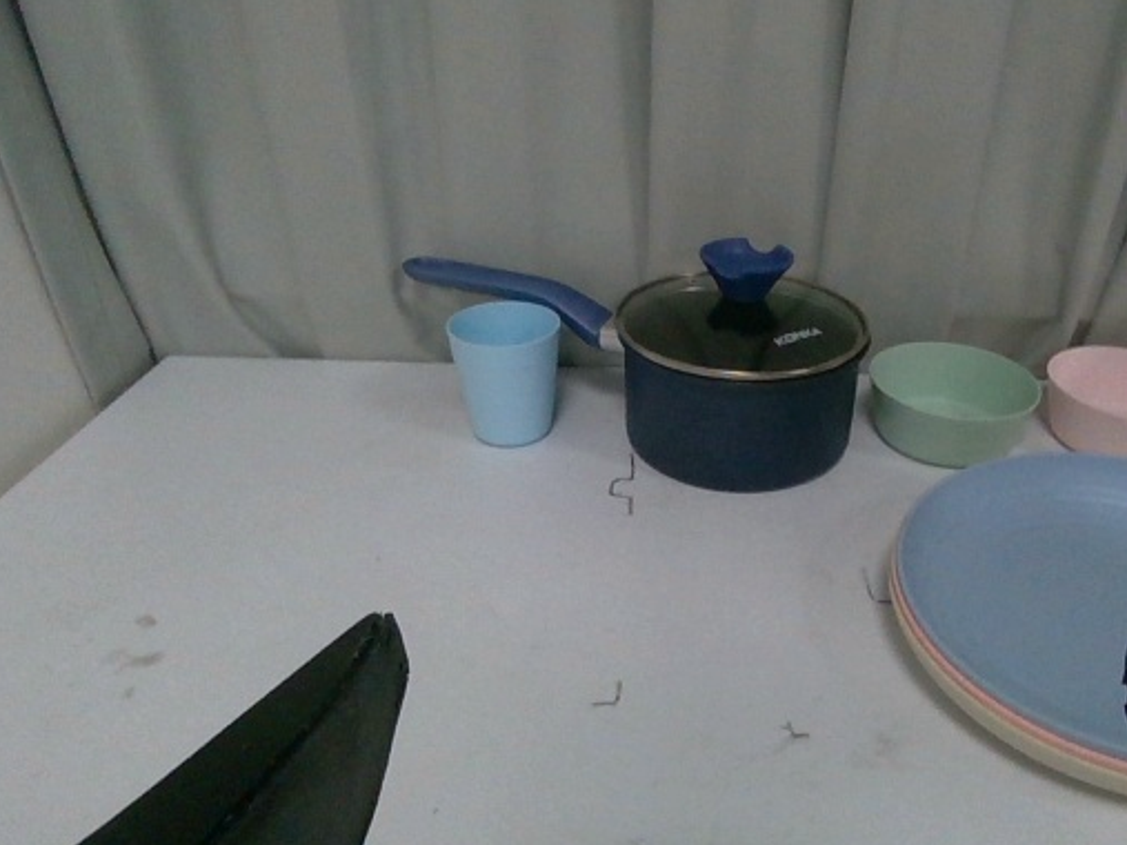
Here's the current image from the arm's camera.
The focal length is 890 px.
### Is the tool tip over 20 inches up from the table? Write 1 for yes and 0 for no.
0

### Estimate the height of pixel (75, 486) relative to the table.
0.0 inches

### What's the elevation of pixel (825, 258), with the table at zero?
3.9 inches

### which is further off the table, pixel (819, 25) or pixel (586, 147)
pixel (819, 25)

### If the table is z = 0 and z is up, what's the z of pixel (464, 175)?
6.3 inches

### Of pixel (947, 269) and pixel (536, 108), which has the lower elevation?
pixel (947, 269)

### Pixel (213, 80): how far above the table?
8.7 inches

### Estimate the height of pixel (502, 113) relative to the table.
7.9 inches

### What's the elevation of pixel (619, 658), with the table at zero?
0.0 inches

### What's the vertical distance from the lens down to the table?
13.1 inches

